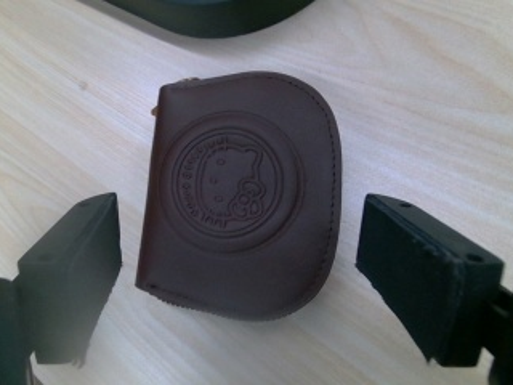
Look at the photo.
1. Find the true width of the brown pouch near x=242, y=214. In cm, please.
8.3 centimetres
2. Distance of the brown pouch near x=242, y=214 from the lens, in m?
0.147 metres
